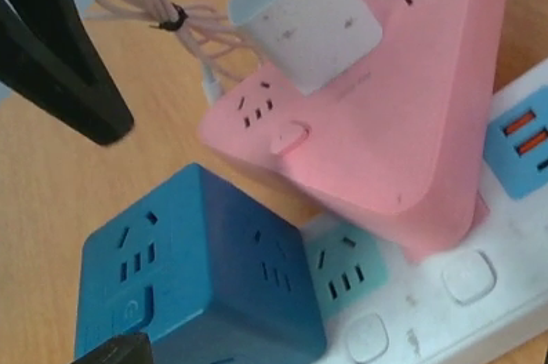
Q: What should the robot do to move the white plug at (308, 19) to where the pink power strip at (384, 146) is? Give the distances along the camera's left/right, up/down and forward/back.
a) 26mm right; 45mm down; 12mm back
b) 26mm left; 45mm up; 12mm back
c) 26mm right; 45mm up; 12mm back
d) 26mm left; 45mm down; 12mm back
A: a
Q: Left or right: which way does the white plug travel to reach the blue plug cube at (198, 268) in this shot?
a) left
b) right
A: a
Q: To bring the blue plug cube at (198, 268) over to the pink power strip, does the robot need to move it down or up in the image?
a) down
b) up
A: b
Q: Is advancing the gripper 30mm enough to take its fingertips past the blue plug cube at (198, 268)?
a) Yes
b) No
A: b
